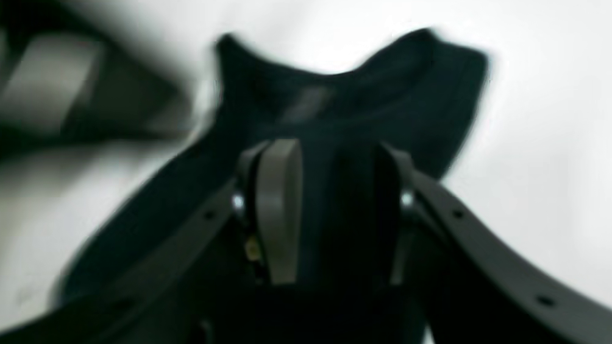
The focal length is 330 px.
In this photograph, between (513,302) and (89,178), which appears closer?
(513,302)

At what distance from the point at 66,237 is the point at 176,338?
0.912 ft

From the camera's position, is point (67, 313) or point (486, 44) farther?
point (486, 44)

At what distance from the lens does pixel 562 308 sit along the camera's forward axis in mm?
48

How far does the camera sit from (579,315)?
0.046m

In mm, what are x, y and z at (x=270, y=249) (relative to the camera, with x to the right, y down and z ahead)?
(-9, 21, 90)

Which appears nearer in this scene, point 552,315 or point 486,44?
point 552,315

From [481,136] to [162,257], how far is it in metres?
0.168

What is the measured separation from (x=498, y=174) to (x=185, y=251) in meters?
0.158

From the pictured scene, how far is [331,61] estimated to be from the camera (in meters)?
0.246

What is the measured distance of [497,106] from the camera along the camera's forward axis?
18.0 centimetres

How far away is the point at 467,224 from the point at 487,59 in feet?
0.531

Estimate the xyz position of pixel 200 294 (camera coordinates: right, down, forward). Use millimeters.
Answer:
(-22, 26, 72)

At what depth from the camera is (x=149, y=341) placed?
0.057 metres

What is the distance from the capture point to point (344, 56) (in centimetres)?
24.3

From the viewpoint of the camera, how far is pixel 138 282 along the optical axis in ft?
0.208

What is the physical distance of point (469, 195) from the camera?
168 mm
